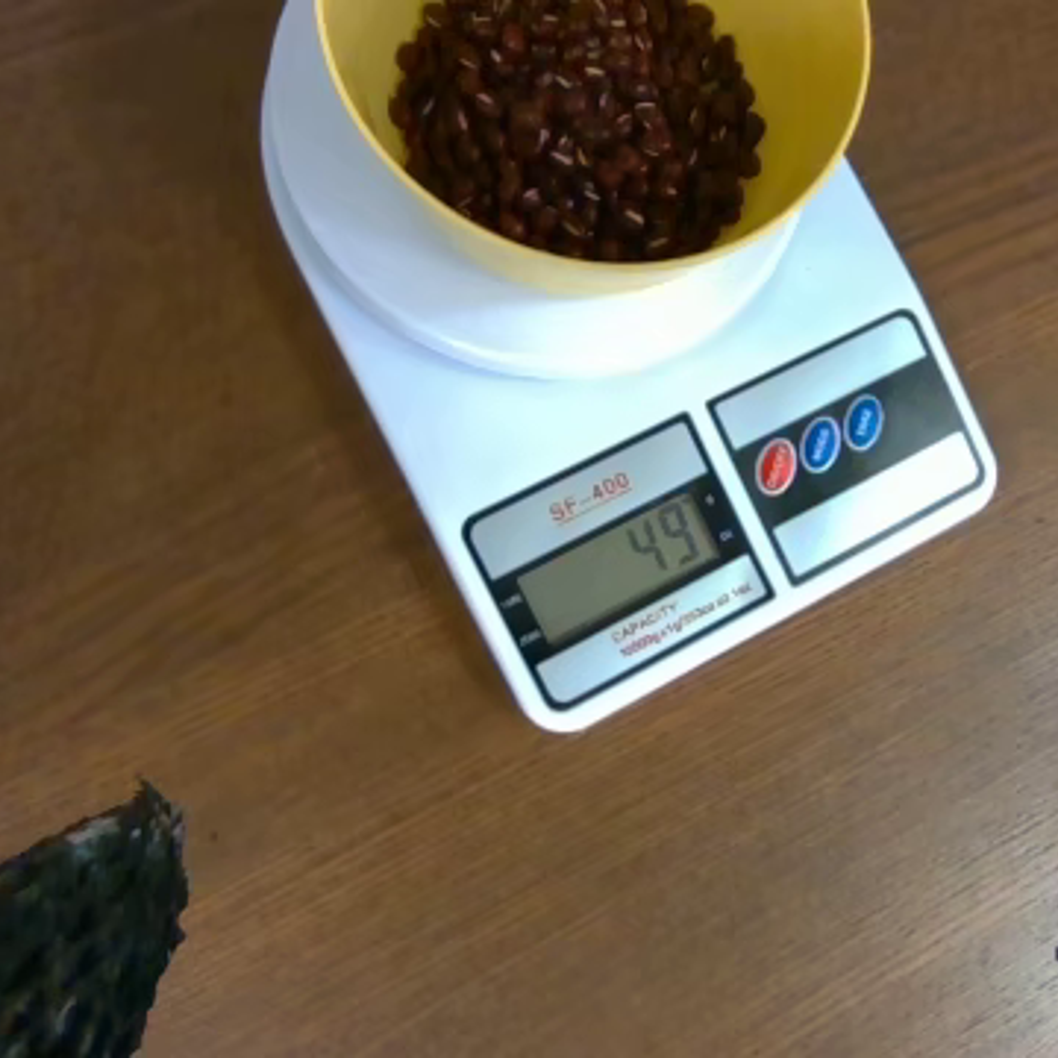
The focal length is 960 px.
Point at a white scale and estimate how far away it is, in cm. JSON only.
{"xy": [689, 445], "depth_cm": 25.7}
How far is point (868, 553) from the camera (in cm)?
26.7
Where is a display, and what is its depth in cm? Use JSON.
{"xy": [636, 556], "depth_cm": 25.3}
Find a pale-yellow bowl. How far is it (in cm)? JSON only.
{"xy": [812, 130], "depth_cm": 22.3}
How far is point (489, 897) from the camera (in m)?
0.253
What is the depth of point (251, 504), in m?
0.258
